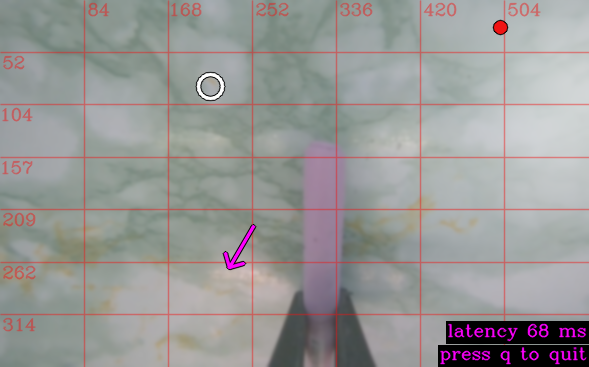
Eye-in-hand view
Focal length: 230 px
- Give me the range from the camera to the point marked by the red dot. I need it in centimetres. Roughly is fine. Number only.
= 6
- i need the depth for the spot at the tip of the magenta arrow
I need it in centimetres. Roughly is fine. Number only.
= 10
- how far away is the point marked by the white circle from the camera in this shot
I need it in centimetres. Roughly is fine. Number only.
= 8
